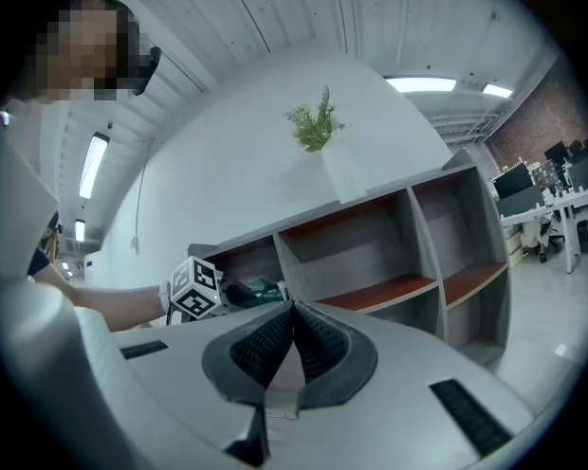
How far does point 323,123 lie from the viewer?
30.9 centimetres

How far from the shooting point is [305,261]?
0.42m

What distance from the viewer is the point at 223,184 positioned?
1.848ft

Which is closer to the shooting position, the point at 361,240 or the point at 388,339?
the point at 388,339

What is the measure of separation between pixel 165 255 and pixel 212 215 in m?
0.45

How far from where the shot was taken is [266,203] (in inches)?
19.20

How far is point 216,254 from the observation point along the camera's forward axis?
1.226 feet

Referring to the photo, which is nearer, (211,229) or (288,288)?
(288,288)

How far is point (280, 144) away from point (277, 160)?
0.253 ft

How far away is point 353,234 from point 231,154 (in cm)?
61.0

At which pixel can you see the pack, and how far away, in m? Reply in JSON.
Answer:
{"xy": [263, 293], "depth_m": 0.340}

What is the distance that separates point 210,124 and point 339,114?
0.77m

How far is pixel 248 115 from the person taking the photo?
0.59 meters

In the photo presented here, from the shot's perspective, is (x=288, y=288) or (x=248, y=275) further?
(x=248, y=275)

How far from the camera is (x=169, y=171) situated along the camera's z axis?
0.76 metres

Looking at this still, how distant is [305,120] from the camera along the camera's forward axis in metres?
0.31

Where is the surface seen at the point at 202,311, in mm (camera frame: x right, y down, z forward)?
(-168, 140, 220)

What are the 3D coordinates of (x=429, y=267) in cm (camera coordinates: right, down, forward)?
(28.9, 7.2, 23.4)
